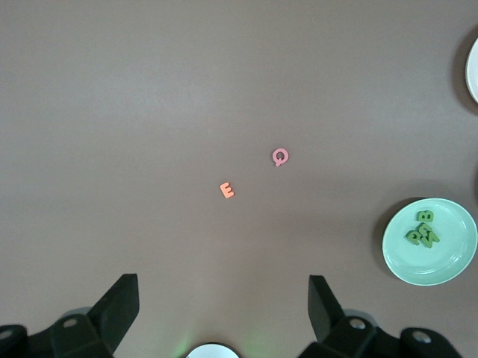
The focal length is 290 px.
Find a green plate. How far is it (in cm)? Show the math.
Location: (441, 261)
Edges: (430, 198), (430, 286)
Span in pixels = 286 - 198 = 88 px
True span: about 19.9 cm
Depth = focal length * true span / span in pixels = 290 * 19.9 / 88 = 65.6 cm
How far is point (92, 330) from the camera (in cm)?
10.0
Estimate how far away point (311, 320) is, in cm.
14.3
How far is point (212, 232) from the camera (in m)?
0.655
